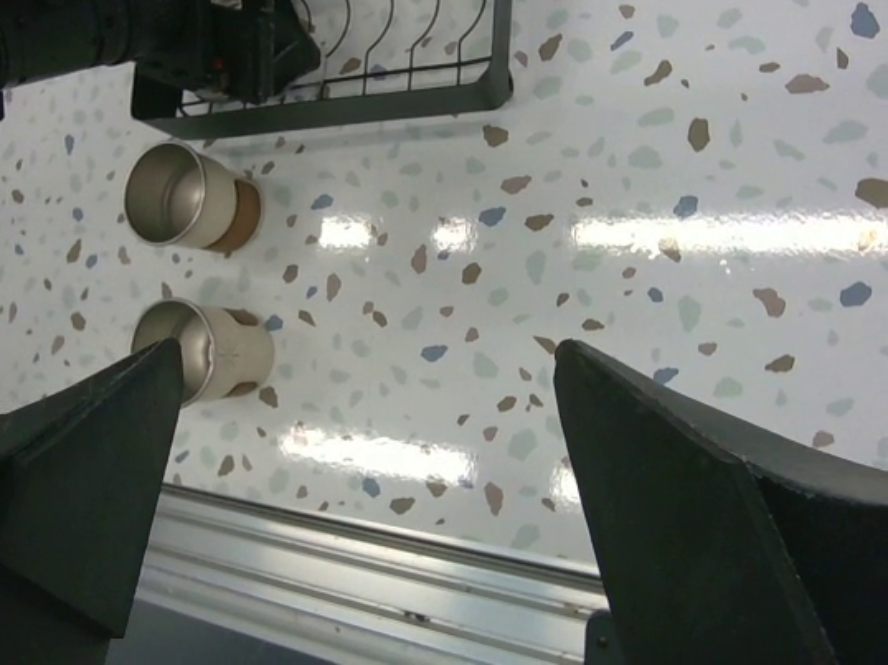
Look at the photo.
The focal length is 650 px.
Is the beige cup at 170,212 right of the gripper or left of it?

For the beige cup at 170,212, it's left.

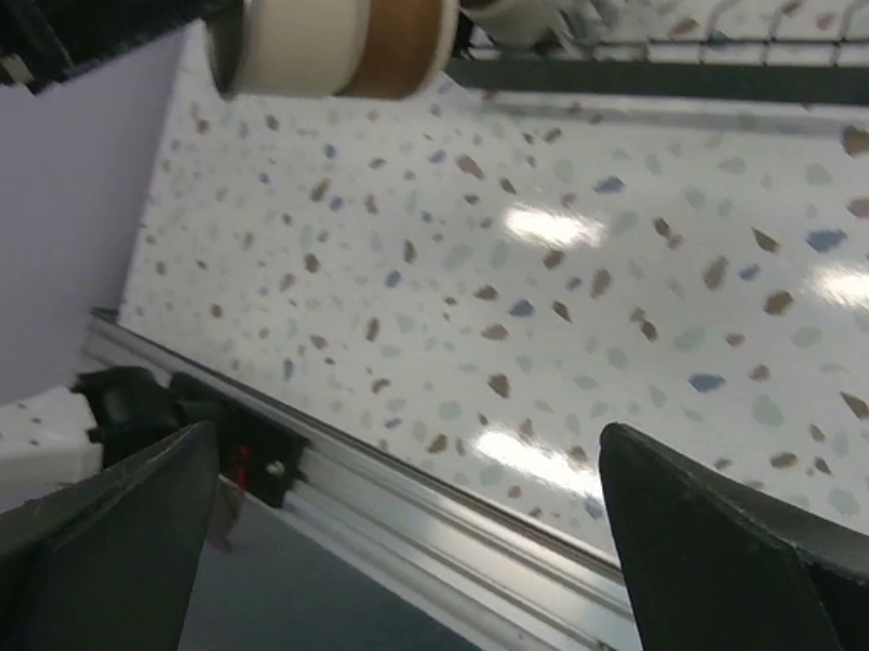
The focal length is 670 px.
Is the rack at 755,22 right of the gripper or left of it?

For the rack at 755,22, it's right.

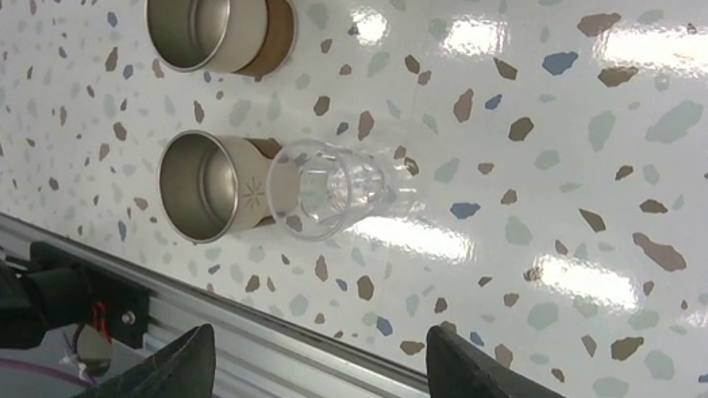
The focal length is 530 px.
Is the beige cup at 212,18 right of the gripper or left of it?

For the beige cup at 212,18, it's left.

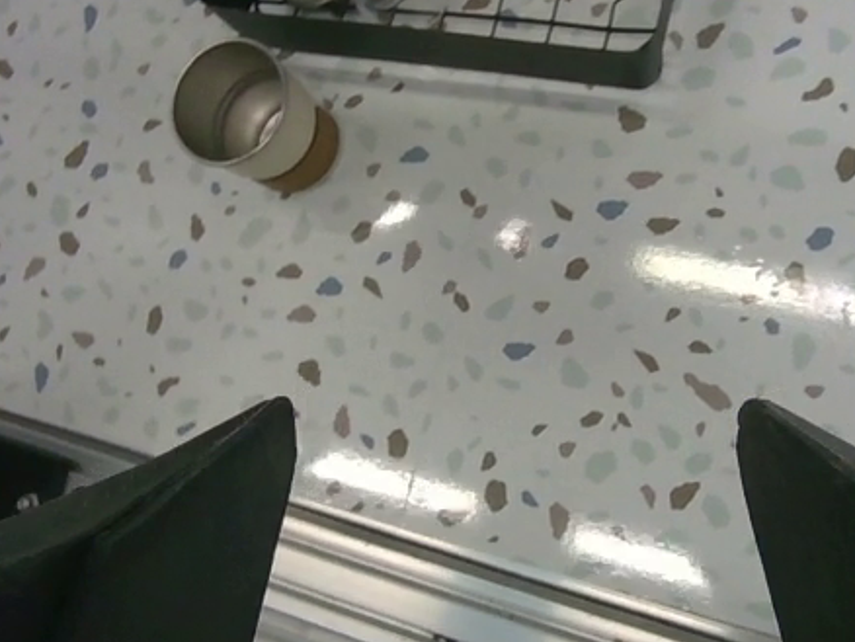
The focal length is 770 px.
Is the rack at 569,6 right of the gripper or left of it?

For the rack at 569,6, it's right.

